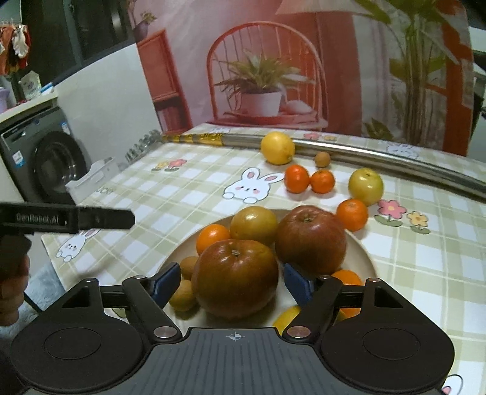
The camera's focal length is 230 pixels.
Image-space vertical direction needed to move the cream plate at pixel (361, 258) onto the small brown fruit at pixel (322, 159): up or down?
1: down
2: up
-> 2
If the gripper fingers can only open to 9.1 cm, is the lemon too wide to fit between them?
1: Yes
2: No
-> 2
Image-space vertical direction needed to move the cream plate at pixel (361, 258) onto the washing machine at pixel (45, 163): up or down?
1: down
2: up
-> 2
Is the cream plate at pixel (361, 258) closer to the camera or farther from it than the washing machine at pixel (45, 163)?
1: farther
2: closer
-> 2
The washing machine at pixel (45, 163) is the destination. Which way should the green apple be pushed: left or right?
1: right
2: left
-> 2
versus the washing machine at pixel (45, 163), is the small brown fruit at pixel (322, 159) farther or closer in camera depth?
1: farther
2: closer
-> 2
